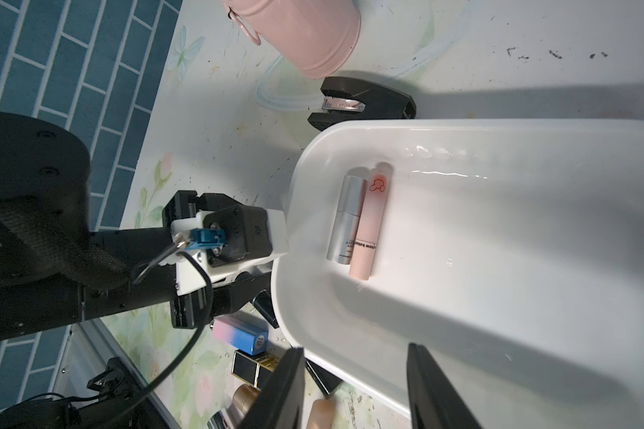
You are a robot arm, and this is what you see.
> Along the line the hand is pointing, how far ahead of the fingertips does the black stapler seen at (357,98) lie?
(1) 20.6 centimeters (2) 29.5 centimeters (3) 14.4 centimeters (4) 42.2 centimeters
(1)
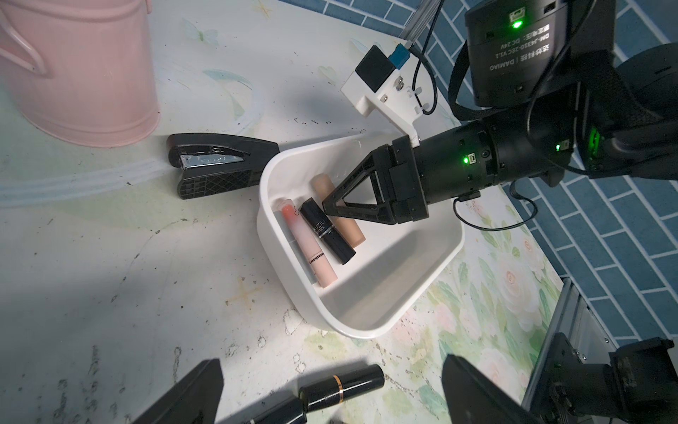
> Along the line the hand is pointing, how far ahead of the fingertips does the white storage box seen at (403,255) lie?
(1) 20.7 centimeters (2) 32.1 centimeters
(1)
